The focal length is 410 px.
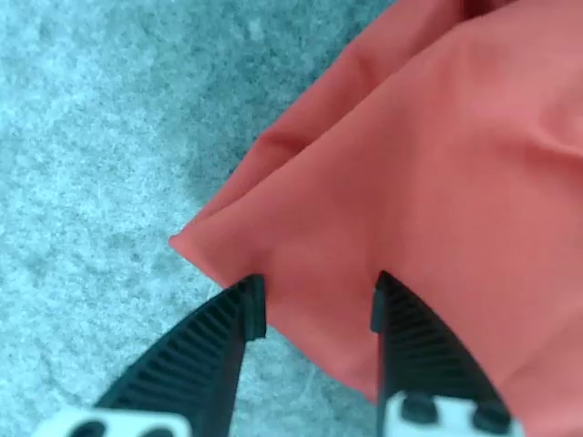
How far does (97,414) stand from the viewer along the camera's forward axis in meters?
0.07

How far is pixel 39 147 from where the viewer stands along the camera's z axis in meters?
0.13

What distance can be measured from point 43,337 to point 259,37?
0.14 metres

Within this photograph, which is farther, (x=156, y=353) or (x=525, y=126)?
(x=525, y=126)

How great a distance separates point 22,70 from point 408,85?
4.42 inches

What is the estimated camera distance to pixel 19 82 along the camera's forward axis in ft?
0.41

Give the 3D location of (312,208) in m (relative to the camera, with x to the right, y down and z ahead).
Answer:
(0.007, -0.003, 0.124)

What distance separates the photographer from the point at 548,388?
142 millimetres

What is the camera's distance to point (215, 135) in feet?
0.43

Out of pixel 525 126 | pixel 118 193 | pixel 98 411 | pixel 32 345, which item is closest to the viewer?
pixel 98 411

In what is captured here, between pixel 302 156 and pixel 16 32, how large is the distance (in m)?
0.09

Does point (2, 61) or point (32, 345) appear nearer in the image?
point (2, 61)

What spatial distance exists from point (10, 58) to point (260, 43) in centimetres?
7.4

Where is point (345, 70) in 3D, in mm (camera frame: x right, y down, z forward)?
(15, -42, 115)

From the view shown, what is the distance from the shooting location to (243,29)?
0.12 meters

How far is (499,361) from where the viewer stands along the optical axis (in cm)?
14.1

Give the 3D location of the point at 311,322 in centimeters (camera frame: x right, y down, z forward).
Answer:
(0.7, 3.5, 14.1)

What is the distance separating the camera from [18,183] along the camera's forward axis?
136mm

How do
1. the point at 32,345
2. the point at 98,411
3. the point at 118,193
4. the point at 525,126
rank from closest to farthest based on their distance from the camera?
the point at 98,411
the point at 525,126
the point at 118,193
the point at 32,345

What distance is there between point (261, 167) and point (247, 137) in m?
0.01

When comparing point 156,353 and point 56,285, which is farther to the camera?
point 56,285

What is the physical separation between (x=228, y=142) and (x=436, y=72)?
0.06 metres

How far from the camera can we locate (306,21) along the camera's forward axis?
0.12m
